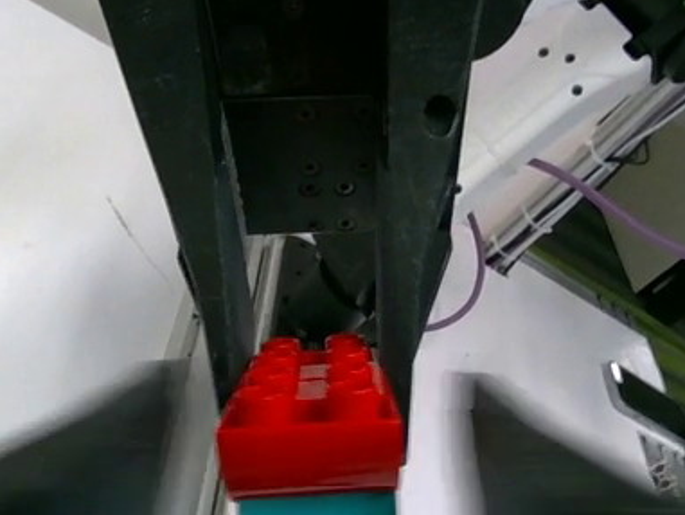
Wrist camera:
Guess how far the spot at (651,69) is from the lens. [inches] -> The camera is 17.9 inches from the spot at (651,69).
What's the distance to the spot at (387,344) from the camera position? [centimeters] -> It's about 15.9 centimeters away.
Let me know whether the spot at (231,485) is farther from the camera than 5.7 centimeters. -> yes
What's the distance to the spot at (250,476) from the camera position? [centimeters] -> Depth: 11.7 centimeters.
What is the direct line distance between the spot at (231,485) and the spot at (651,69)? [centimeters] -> It's about 43.1 centimeters.
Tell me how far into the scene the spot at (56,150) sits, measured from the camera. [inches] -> Close to 23.2 inches.
